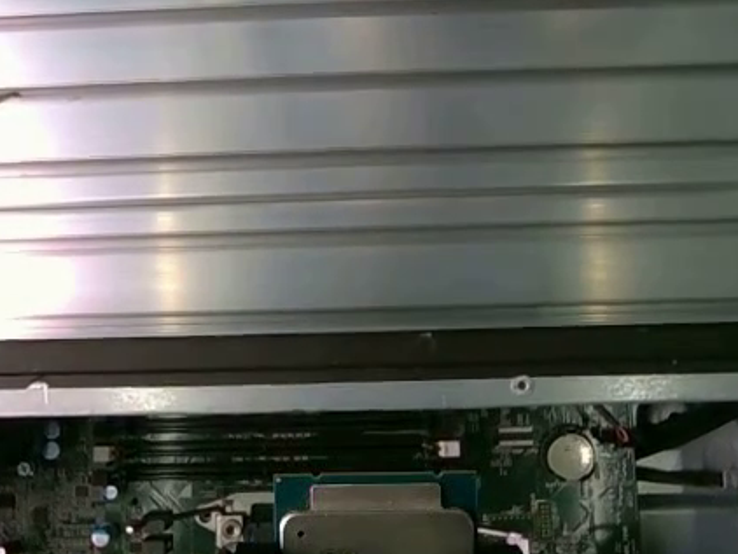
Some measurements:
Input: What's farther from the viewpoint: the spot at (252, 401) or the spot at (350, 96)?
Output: The spot at (350, 96).
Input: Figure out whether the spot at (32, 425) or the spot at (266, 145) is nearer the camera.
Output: The spot at (32, 425).
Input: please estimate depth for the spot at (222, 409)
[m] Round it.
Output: 0.16 metres.
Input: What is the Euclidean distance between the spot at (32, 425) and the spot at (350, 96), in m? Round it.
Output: 0.22 metres.
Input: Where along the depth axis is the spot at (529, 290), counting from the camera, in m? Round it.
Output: 0.35 metres.
